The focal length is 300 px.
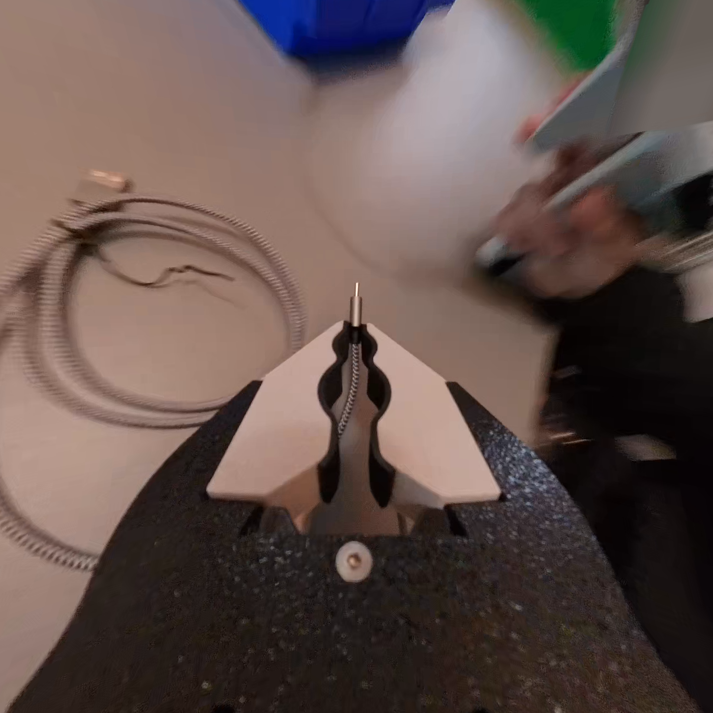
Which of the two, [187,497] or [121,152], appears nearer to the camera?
[187,497]

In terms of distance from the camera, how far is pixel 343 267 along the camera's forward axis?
7.43 inches

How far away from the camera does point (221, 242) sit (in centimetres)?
15.4

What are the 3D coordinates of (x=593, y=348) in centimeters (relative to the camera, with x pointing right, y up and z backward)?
(22.4, 0.7, -28.3)

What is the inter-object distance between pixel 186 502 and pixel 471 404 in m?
0.075

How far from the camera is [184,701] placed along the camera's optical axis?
37 millimetres

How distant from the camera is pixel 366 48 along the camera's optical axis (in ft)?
0.885

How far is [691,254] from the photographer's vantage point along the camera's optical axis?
139.0 centimetres

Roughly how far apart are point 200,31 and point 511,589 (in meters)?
0.311

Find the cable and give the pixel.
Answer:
(185, 308)

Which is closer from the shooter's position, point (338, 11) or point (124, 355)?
point (124, 355)

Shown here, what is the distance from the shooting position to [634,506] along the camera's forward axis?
0.243m

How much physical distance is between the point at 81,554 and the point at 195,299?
0.342 feet

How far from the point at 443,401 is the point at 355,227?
0.155 metres

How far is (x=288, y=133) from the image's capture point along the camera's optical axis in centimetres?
20.0

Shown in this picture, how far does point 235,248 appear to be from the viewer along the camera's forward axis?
0.513 feet

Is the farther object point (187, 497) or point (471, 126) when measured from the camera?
point (471, 126)

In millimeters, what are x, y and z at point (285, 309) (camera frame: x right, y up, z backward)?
(-39, 26, -163)
